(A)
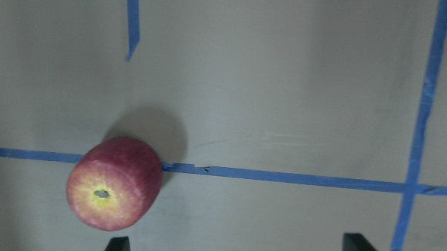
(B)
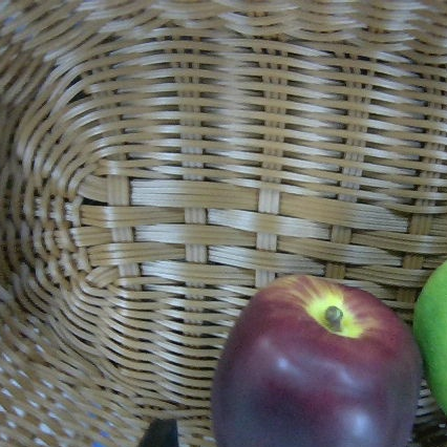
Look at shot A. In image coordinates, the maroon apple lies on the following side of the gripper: left.
